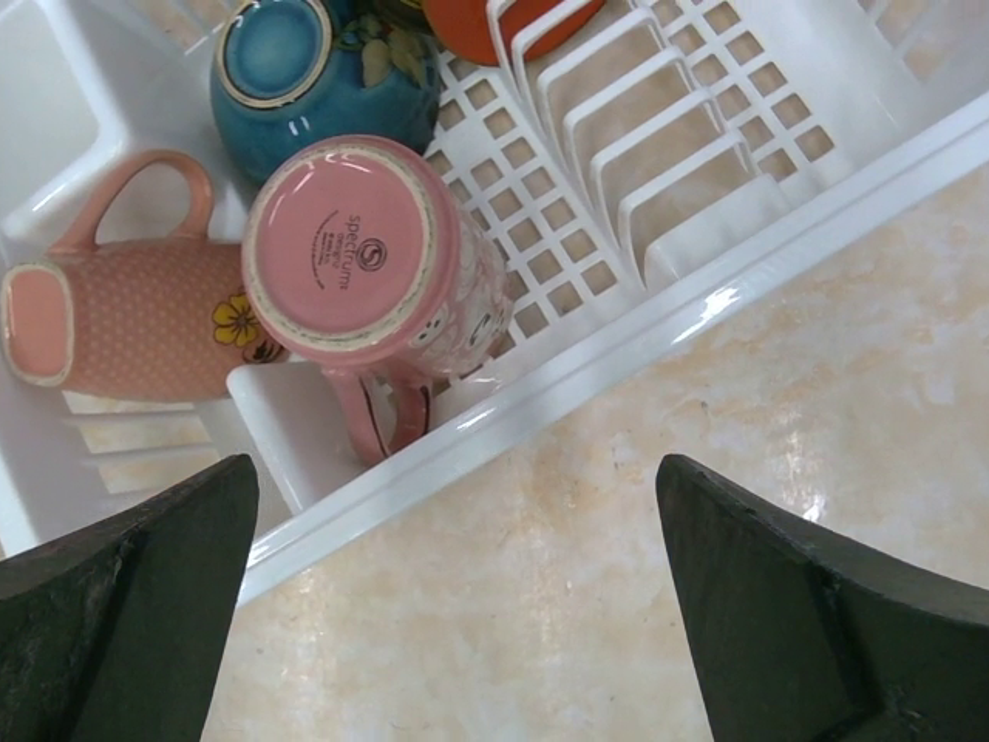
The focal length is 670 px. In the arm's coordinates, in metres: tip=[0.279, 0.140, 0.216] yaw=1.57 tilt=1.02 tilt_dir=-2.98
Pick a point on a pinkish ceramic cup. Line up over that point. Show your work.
Pinkish ceramic cup: at (371, 266)
Going straight down, the gripper lands at: (560, 466)
Offset right in the image ≈ -0.053 m
Offset up in the image ≈ 0.071 m
Image right, in the arm's axes = (cos(yaw), sin(yaw)) = (cos(1.57), sin(1.57)) = (0.001, 1.000)
Image up, in the arm's axes = (-sin(yaw), cos(yaw)) = (-1.000, 0.001)
Move = offset right · image right + offset up · image up = -0.053 · (0.001, 1.000) + 0.071 · (-1.000, 0.001) = (-0.071, -0.053) m
Target = tip + move = (0.279, 0.140) + (-0.071, -0.053) = (0.208, 0.087) m
Distance to move = √((-0.071)² + (-0.053)²) = 0.089 m
Lined up to begin with (within 0.02 m)? 0.089 ≥ 0.02, so no
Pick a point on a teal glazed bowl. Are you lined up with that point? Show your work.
Teal glazed bowl: at (322, 73)
Going straight down, the gripper lands at: (560, 466)
Offset right in the image ≈ -0.097 m
Offset up in the image ≈ 0.176 m
Image right, in the arm's axes = (cos(yaw), sin(yaw)) = (cos(1.57), sin(1.57)) = (0.001, 1.000)
Image up, in the arm's axes = (-sin(yaw), cos(yaw)) = (-1.000, 0.001)
Move = offset right · image right + offset up · image up = -0.097 · (0.001, 1.000) + 0.176 · (-1.000, 0.001) = (-0.176, -0.097) m
Target = tip + move = (0.279, 0.140) + (-0.176, -0.097) = (0.103, 0.043) m
Distance to move = √((-0.176)² + (-0.097)²) = 0.201 m
Lined up (within 0.02 m)? 0.201 ≥ 0.02, so no
